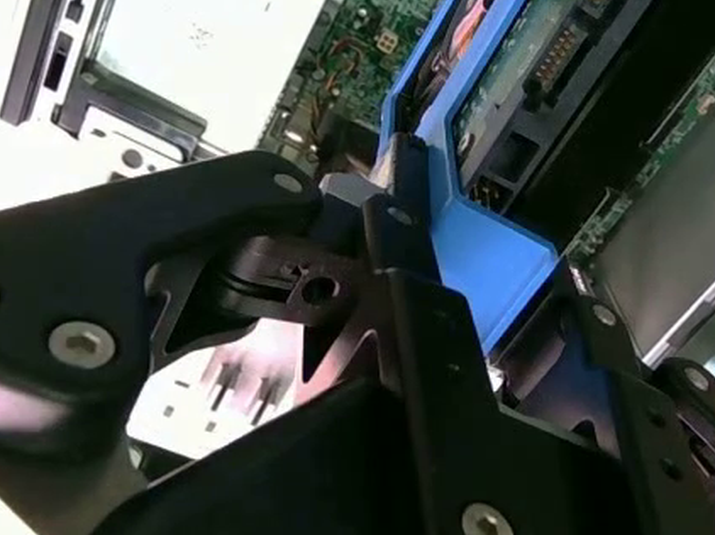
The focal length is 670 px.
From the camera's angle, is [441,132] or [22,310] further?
[441,132]

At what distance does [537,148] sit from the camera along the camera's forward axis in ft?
0.42

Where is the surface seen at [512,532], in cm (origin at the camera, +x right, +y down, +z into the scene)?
(1.6, 2.7, 6.6)

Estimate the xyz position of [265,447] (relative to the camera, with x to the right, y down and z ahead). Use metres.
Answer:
(-0.010, 0.019, 0.072)

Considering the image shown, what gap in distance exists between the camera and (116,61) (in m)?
0.29

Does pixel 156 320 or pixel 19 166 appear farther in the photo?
pixel 19 166

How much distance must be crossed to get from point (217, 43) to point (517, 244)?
0.680 ft

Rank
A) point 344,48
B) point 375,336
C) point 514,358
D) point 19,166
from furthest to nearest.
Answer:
1. point 19,166
2. point 344,48
3. point 514,358
4. point 375,336

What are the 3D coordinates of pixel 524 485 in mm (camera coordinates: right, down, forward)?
(18, 24, 72)

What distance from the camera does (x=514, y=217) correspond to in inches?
5.31

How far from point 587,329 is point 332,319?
4.5 cm

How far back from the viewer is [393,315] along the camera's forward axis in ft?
0.29

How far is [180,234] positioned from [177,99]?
9.06 inches

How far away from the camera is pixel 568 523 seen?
0.08 metres

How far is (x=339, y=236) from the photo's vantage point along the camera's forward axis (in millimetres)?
114

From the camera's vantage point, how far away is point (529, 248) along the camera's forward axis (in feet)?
0.41

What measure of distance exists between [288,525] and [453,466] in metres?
0.02

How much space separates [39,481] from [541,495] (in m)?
0.05

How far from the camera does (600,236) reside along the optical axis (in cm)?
48.0

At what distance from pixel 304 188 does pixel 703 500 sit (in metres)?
0.07

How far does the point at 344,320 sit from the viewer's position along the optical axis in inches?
4.51

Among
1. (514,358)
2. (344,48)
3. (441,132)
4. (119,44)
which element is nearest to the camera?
(514,358)
